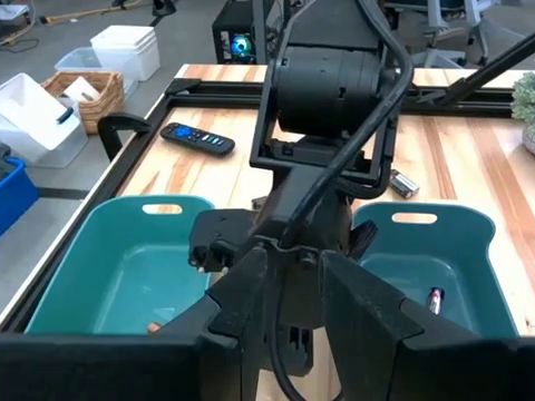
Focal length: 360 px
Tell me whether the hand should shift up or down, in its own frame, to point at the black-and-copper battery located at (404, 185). Down.
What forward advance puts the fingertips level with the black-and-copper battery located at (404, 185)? ~0.388 meters.
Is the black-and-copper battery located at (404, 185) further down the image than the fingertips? No.
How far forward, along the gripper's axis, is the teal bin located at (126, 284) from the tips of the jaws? ~0.272 meters.
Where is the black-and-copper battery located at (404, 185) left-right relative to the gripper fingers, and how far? Right: 0.187 meters.
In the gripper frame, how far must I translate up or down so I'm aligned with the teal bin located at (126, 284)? Down: 0.181 meters.
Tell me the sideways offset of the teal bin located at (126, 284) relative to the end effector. Left: 0.172 meters.
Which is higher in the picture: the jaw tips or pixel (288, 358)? The jaw tips.
